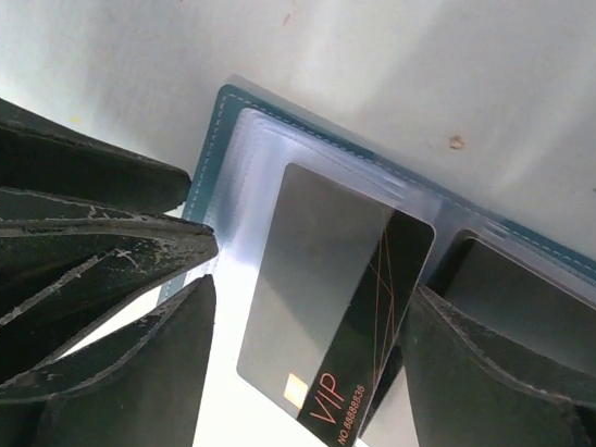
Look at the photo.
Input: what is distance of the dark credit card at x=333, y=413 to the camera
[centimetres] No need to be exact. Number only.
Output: 16
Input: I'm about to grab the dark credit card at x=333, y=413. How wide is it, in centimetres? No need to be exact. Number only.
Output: 2
